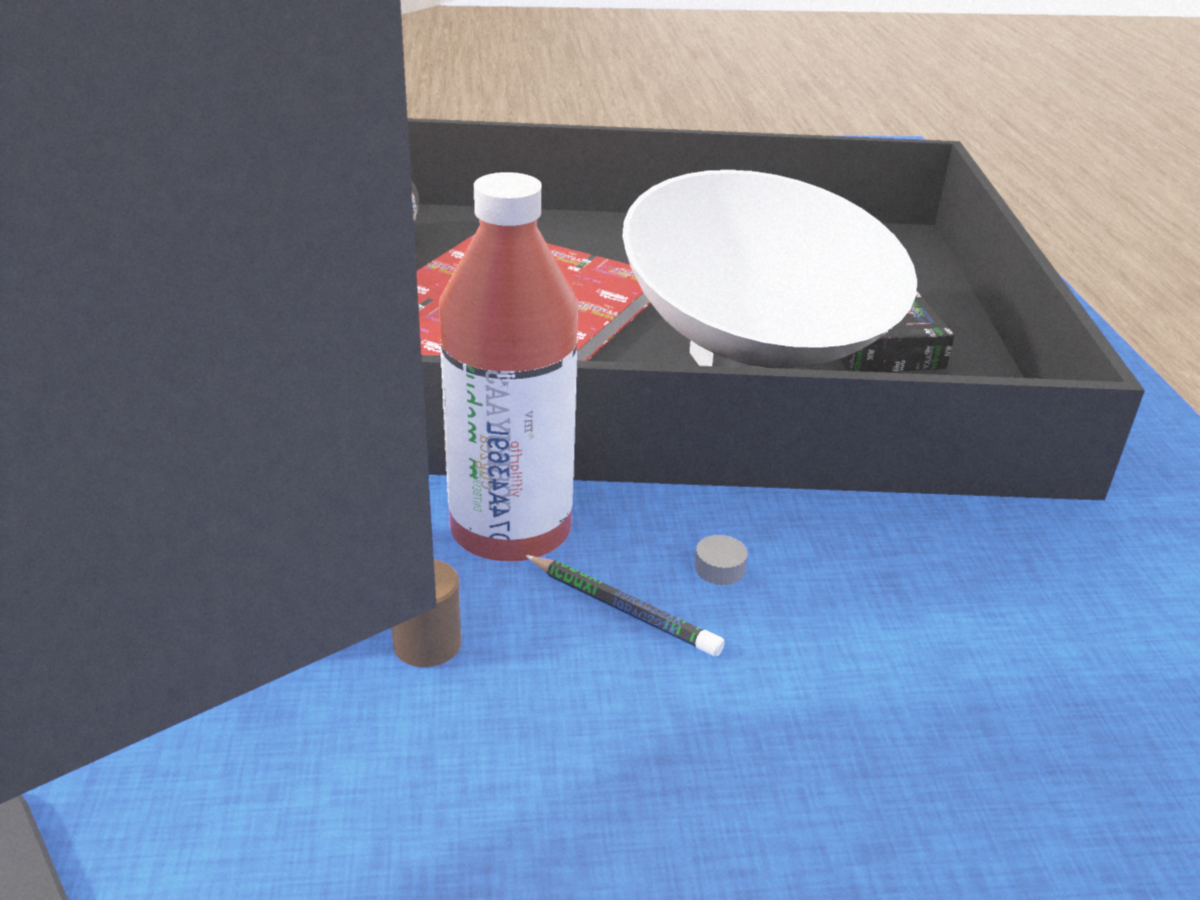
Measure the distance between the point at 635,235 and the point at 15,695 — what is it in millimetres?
465

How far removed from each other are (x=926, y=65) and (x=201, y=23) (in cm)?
450.7

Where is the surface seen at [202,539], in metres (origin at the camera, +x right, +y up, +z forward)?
(-0.126, -0.028, 0.358)

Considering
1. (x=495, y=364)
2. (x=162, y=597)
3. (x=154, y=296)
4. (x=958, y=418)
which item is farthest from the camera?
(x=958, y=418)

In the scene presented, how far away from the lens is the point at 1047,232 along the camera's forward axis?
3032 millimetres

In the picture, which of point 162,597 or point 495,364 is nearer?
point 162,597

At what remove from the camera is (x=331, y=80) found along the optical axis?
0.312 m

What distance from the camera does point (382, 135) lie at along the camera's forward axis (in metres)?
0.329

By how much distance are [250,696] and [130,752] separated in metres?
0.054

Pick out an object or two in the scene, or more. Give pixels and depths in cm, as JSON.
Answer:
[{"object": "pencil", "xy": [631, 606], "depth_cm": 55.1}, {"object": "bottle", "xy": [509, 380], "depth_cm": 52.5}]

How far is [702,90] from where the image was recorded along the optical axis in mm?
3973

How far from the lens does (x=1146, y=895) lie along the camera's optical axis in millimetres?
437

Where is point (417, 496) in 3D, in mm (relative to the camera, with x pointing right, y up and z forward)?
(-66, -17, 406)

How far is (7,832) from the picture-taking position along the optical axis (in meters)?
0.430

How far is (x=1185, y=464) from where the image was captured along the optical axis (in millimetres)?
687

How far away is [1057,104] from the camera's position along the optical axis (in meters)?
3.996

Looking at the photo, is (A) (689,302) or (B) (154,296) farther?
(A) (689,302)

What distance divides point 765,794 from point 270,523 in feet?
0.775
